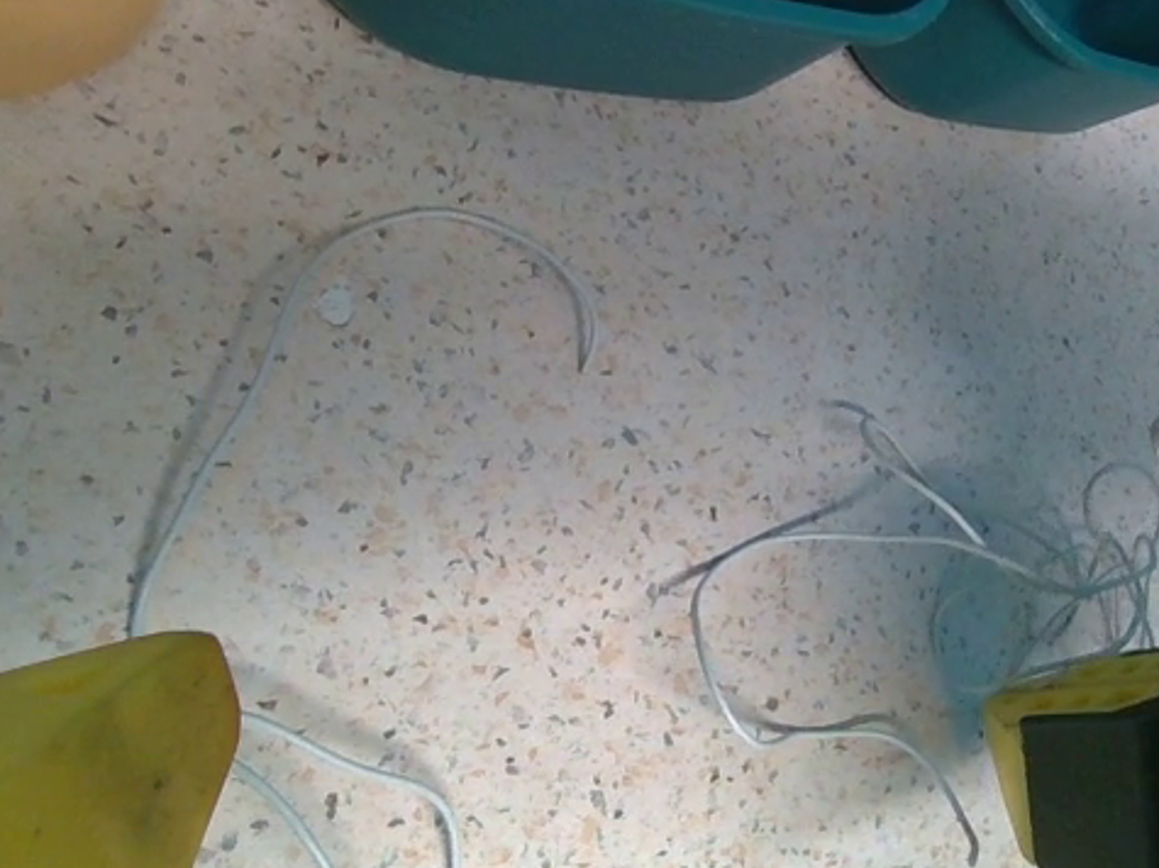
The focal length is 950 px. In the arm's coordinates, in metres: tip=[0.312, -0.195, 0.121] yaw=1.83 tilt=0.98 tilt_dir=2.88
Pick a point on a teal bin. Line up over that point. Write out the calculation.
Teal bin: at (642, 3)
Spot straight below the gripper: (355, 677)
Gap right in the image ≈ 0.018 m
Gap up in the image ≈ 0.120 m
Image right, in the arm's axes = (cos(yaw), sin(yaw)) = (cos(1.83), sin(1.83)) = (-0.256, 0.967)
Image up, in the arm's axes = (-sin(yaw), cos(yaw)) = (-0.967, -0.256)
Move = gap right × image right + gap up × image up = 0.018 × (-0.256, 0.967) + 0.120 × (-0.967, -0.256) = (-0.121, -0.013) m
Goal = tip + move = (0.312, -0.195) + (-0.121, -0.013) = (0.191, -0.208) m
Length of the move = √((-0.121)² + (-0.013)²) = 0.122 m
Lined up already (within 0.02 m)? 0.122 ≥ 0.02, so no
